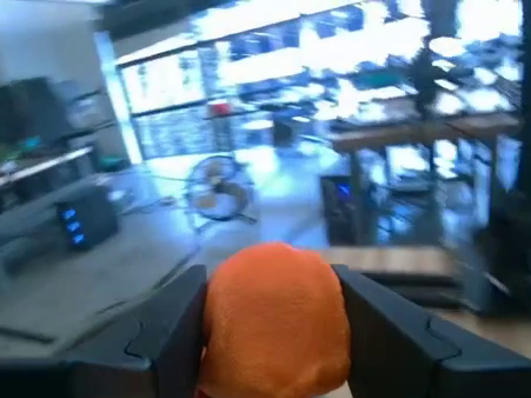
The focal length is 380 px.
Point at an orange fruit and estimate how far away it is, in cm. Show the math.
Pixel: (273, 324)
Edges: (204, 333), (350, 333)
Span in the image = 350 - 204 = 146 px
True span ≈ 3.4 cm
Depth = focal length * true span / span in the image = 380 * 3.4 / 146 = 8.8 cm
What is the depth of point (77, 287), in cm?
283.7
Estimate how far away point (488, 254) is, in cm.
51.3
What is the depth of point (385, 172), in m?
2.76
